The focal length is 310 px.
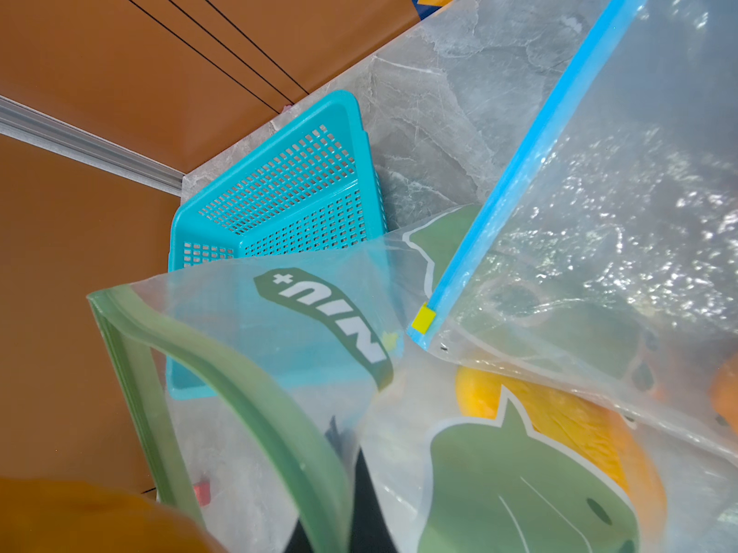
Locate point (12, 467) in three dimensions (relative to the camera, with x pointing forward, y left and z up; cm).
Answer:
(43.6, 55.3, -27.8)

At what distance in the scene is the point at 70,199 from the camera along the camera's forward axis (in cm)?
53.5

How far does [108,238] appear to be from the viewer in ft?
1.91

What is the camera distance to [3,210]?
457mm

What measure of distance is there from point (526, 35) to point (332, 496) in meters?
0.41

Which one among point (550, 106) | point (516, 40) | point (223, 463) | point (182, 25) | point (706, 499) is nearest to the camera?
point (550, 106)

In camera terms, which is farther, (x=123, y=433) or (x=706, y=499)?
(x=123, y=433)

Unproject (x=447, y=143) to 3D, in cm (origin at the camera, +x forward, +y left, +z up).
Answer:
(35.5, -8.6, 13.9)

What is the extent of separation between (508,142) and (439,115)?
0.288 ft

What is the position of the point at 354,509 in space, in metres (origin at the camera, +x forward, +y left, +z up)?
(0.066, 0.003, -0.046)

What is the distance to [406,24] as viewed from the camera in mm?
426

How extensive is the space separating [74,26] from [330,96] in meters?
0.37

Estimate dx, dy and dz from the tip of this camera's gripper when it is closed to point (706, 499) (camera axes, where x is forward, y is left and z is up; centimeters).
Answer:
(12.0, -21.6, -8.0)

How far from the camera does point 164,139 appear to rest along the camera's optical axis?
581mm

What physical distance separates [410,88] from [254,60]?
24.3 cm

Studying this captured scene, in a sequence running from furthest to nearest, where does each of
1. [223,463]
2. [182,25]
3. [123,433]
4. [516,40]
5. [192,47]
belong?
[123,433]
[223,463]
[192,47]
[182,25]
[516,40]

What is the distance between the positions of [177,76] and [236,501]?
0.61 m

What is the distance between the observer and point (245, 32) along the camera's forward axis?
0.40m

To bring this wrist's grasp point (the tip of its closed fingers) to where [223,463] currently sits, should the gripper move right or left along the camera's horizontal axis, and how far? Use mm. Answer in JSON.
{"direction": "left", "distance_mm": 222}

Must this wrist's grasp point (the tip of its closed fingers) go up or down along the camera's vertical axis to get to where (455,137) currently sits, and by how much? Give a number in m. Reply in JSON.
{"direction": "up", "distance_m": 0.194}

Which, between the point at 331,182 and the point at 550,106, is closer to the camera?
the point at 550,106

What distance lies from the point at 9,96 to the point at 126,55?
9.39 inches

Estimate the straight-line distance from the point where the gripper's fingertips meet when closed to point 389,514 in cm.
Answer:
18.6

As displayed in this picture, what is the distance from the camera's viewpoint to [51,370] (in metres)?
0.49

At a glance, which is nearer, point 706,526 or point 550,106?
point 550,106

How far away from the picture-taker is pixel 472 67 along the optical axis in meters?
0.35

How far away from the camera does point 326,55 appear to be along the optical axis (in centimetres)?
45.4
